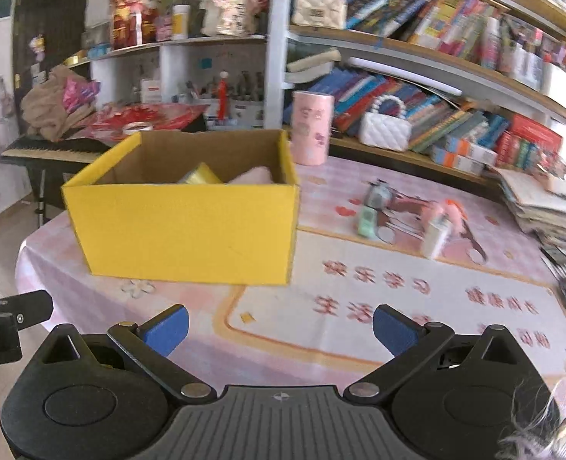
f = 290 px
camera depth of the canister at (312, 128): 60 cm.
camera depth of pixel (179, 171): 45 cm.
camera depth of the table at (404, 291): 32 cm.
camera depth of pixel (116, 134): 62 cm.
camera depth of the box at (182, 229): 26 cm.
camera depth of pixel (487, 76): 53 cm.
